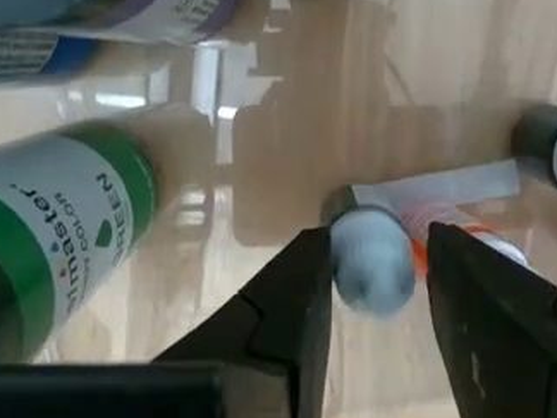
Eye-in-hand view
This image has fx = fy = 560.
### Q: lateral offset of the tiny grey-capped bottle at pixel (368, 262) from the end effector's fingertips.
2 mm left

